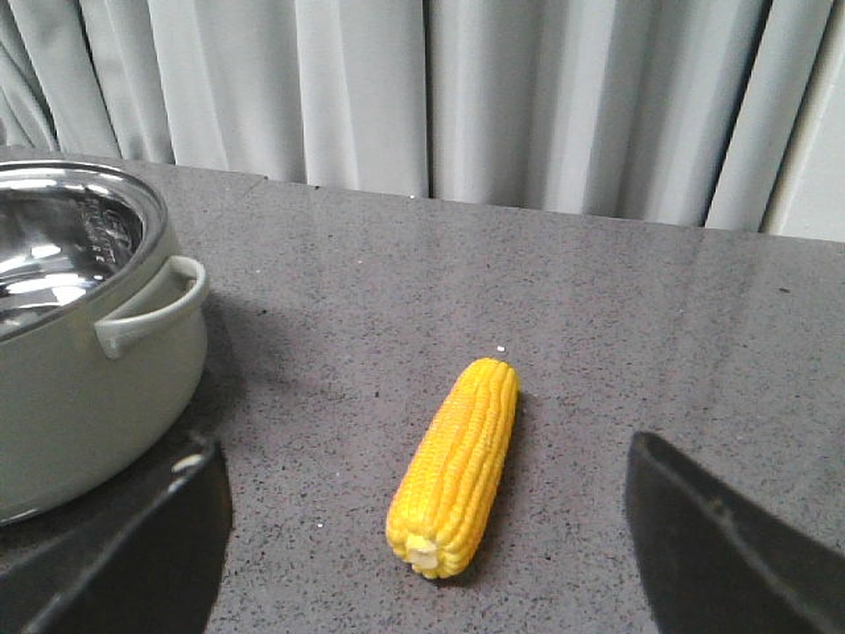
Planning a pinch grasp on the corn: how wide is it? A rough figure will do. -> Around 5 cm across.
